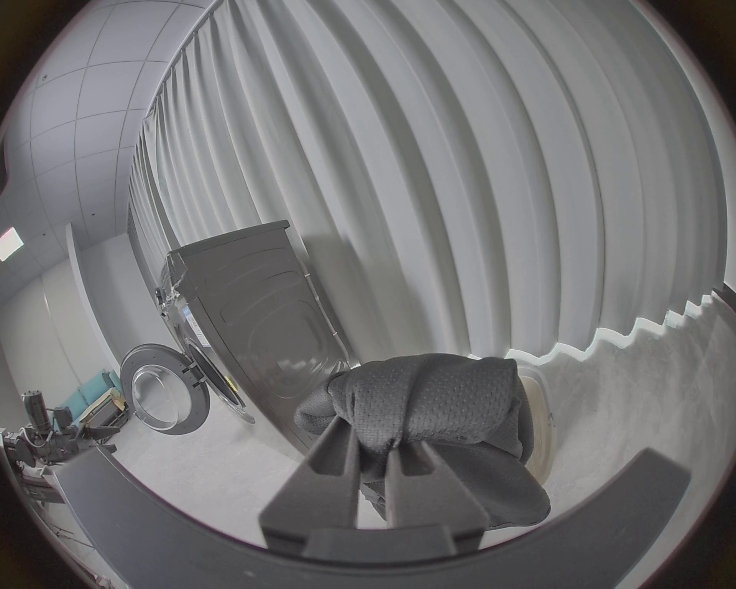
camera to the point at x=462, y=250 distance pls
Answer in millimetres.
649 millimetres
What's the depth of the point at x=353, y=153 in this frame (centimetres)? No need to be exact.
66 centimetres
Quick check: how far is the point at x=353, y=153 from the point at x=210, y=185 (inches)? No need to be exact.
37 inches
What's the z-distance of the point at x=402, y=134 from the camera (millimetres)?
541 millimetres
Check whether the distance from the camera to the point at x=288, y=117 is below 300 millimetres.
no
